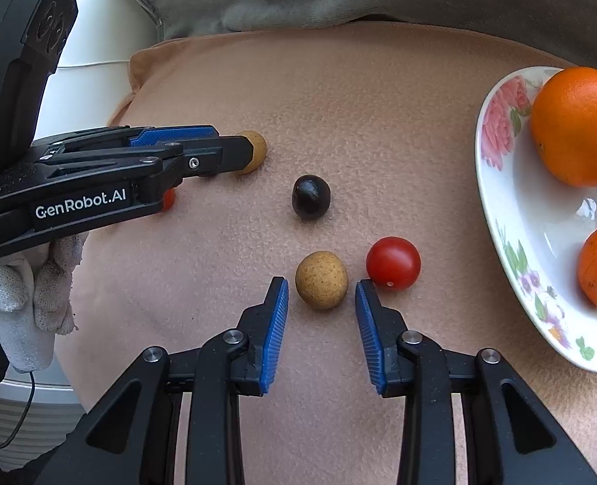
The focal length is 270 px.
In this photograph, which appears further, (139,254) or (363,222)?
(139,254)

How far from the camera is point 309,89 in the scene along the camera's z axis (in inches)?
6.95

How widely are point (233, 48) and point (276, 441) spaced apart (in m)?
0.347

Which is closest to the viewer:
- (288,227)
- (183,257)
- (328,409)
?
(328,409)

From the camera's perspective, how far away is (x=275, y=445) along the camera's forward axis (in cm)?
11.7

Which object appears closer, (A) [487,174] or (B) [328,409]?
(A) [487,174]

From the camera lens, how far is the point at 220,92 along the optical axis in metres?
0.214

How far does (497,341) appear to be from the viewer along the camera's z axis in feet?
0.313

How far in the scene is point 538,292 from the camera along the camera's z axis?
0.075 m

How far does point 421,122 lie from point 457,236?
0.074 metres

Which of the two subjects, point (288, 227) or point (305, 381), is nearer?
point (305, 381)

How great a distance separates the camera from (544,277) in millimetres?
81

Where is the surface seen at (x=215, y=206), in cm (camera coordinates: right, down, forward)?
(-5.7, -2.4, 17.7)

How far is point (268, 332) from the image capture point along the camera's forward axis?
8.4 centimetres

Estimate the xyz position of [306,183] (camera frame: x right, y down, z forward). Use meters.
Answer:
(0.004, -0.030, 0.135)

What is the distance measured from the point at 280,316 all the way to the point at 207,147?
3.40 inches

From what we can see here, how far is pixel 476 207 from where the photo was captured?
0.116m

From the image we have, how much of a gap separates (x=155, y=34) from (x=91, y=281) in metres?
0.351

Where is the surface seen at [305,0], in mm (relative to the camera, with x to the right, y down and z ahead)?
(1, -216, 169)

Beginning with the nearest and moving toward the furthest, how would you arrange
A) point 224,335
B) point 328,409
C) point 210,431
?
point 210,431, point 224,335, point 328,409

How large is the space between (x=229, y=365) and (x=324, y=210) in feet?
0.306

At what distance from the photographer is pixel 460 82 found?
0.134m

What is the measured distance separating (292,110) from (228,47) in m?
0.160
